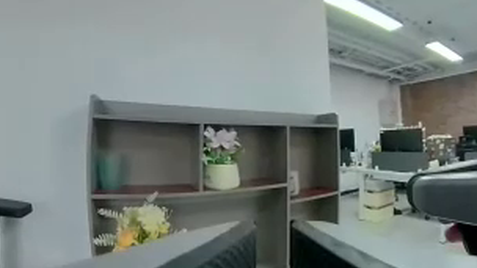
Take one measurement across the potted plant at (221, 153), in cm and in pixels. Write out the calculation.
Actual size ~ 18.7 cm
Endpoints: (218, 190), (224, 129)
Size in pixels = sqrt((224 - 218)**2 + (190 - 129)**2) = 61 px
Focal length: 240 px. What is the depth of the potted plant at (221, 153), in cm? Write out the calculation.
Distance from the camera = focal length * actual size / size in pixels = 240 * 18.7 / 61 = 73.6 cm
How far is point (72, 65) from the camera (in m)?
0.613
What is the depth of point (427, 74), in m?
4.539
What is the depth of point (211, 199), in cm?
78.6
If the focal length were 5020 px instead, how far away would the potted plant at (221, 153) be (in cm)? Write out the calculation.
Distance from the camera = focal length * actual size / size in pixels = 5020 * 18.7 / 61 = 1538.9 cm
